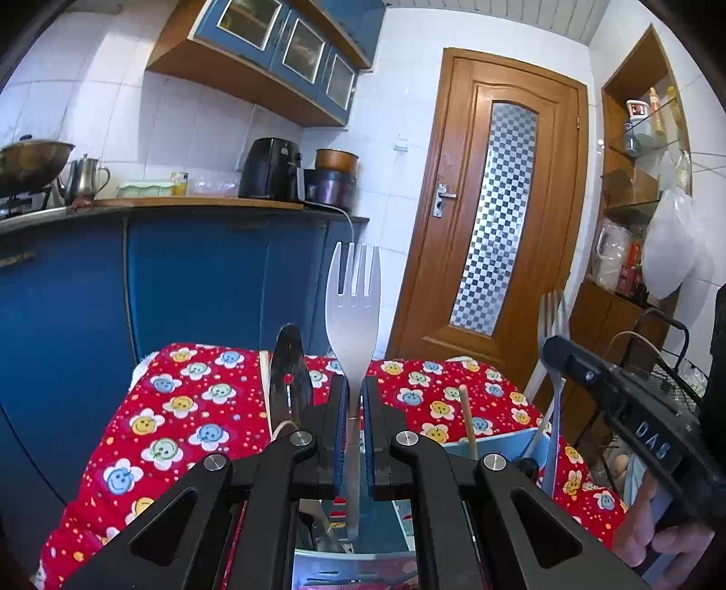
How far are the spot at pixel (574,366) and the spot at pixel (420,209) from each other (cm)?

My estimate is 138.9 cm.

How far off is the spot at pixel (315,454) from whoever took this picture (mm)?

Roughly 76 mm.

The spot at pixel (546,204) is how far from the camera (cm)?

About 111.8 cm.

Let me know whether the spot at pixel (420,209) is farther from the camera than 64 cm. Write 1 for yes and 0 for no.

1

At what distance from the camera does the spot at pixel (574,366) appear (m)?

That's 0.123 m.

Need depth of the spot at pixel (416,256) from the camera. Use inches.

Roughly 57.2 in.

